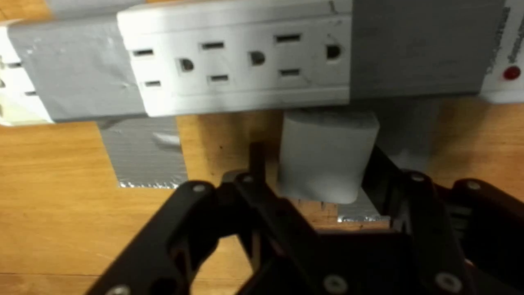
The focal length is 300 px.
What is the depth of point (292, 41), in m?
0.111
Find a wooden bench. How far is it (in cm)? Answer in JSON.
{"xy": [61, 229], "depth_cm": 22.5}
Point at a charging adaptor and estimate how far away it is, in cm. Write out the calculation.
Location: (330, 159)
Edges: (280, 150), (369, 160)
Span in pixels = √((369 - 280)² + (160 - 150)²) = 90 px
Actual span ≈ 4.0 cm
Distance from the camera = focal length · actual span / span in pixels = 300 · 4.0 / 90 = 13.3 cm
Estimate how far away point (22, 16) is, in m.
0.143
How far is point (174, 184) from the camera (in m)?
0.190
